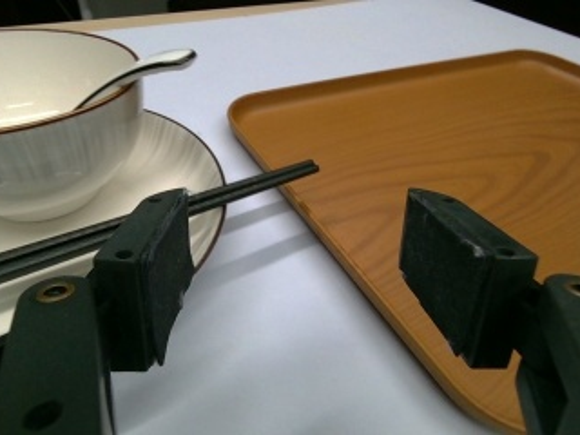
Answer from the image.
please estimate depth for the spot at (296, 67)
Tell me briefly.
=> Around 14.5 inches.
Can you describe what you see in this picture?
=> A white bowl with a spoon in it sits on a plate with dark chopsticks, next to a brown wood-grain tray on a white surface, with my black gripper fingers in front.
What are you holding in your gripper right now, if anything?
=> Nothing, the gripper is open.
